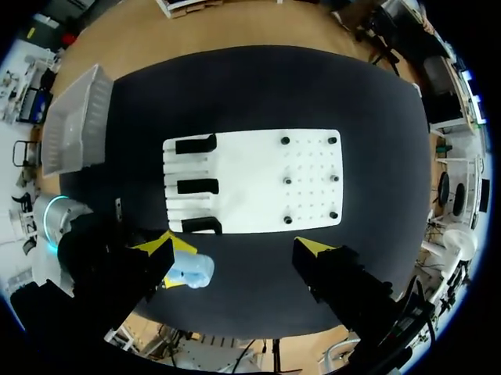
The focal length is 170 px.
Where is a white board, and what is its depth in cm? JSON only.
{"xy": [251, 164], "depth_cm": 24.8}
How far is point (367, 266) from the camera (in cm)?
24.8
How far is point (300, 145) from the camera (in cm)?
24.0
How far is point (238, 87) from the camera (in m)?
0.24
